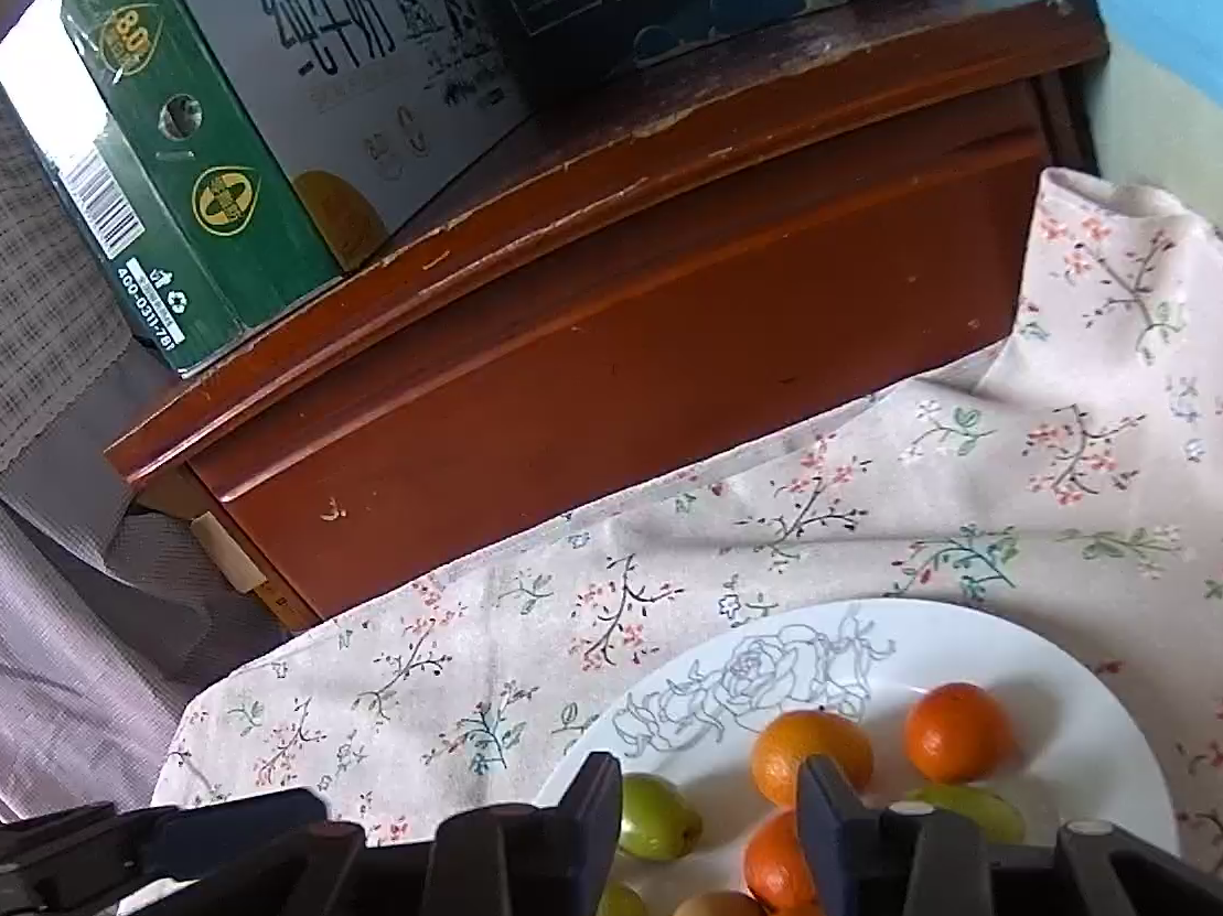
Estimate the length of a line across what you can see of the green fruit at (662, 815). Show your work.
Real size ≈ 2.5 cm
Endpoints: (658, 862), (665, 781)
Size in the image = √((665 - 658)² + (862 - 781)²) = 81 px
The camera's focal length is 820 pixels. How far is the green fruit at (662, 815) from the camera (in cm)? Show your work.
Depth = focal length × real size / size in the image = 820 × 2.5 / 81 = 25.3 cm
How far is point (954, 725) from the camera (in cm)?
21.6
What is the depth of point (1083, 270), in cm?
26.6
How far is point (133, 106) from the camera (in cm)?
22.9
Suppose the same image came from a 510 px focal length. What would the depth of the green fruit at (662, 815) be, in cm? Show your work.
Depth = focal length × real size / size in the image = 510 × 2.5 / 81 = 15.7 cm
